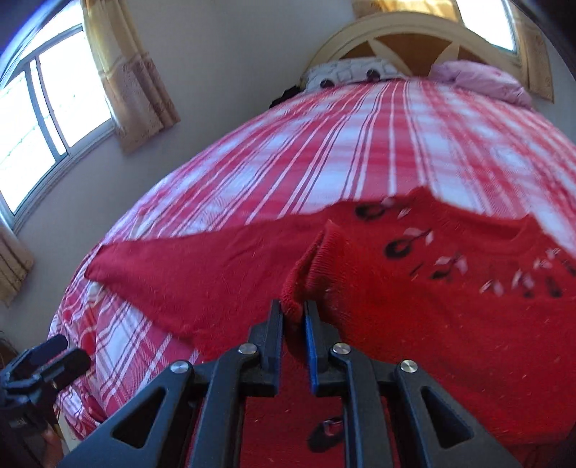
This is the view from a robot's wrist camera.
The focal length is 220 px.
Is the spot at pixel (187, 187) nearer than 60 centimetres to the camera or not?
yes

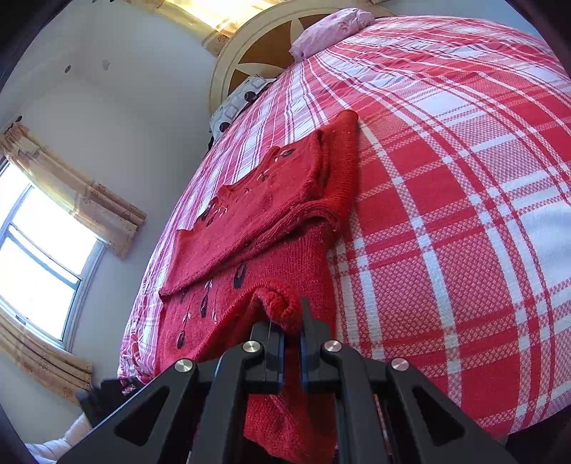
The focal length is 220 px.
Is the spot at pixel (298, 61) nearer than 240 centimetres to the camera or not?
yes

